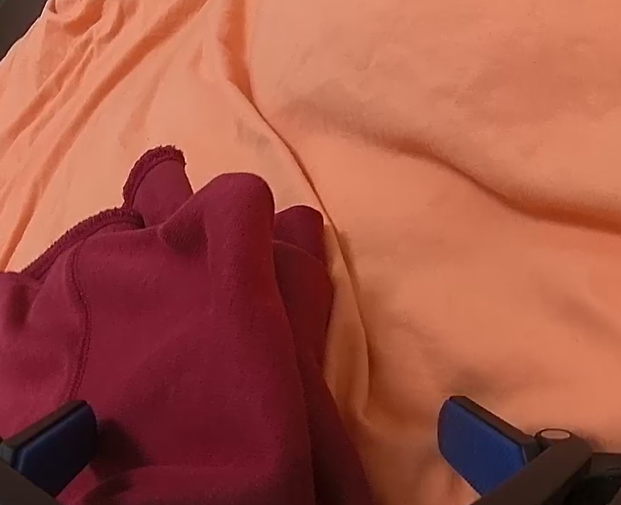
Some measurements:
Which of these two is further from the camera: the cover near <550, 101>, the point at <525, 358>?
Probably the cover near <550, 101>.
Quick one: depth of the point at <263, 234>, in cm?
Roughly 14.1 centimetres from the viewpoint.
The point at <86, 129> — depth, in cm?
Around 47.9 centimetres.
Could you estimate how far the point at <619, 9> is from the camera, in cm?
About 13.1 centimetres from the camera.
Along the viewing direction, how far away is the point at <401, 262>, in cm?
About 17.0 centimetres.
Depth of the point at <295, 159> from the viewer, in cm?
That's 22.8 centimetres.
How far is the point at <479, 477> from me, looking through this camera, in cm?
10.5 centimetres from the camera.
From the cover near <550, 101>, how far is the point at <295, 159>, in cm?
roughly 11.5 centimetres
